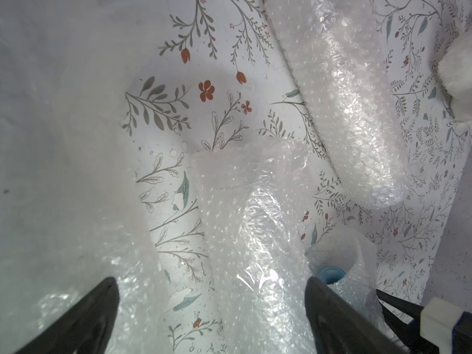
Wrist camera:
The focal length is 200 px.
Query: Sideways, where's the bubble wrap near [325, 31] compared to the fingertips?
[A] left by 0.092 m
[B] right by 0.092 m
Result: [B]
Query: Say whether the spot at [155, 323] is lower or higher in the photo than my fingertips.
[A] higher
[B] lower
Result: [B]
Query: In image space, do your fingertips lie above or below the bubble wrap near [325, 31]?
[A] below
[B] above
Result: [A]
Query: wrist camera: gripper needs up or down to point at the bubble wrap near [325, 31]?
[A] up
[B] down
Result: [A]
